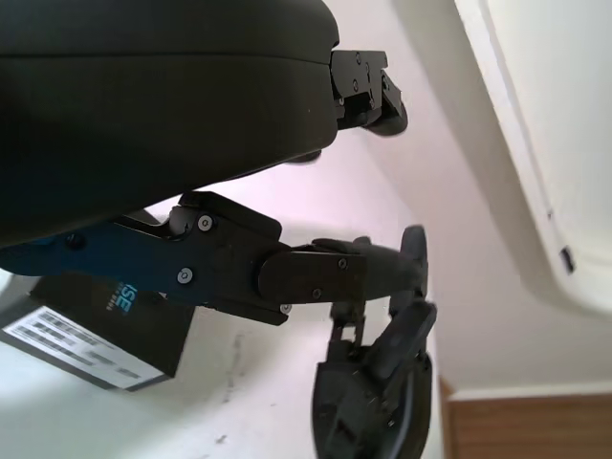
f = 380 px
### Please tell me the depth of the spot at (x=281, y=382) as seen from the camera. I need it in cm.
Roughly 39.3 cm.

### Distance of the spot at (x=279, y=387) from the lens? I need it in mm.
Roughly 388 mm.

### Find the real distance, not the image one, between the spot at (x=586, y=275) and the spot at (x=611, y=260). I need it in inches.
Roughly 2.3 in.

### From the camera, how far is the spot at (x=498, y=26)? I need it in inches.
Roughly 20.2 in.

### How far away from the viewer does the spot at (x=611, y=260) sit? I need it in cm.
Roughly 80.8 cm.

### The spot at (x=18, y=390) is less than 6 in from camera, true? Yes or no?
No.

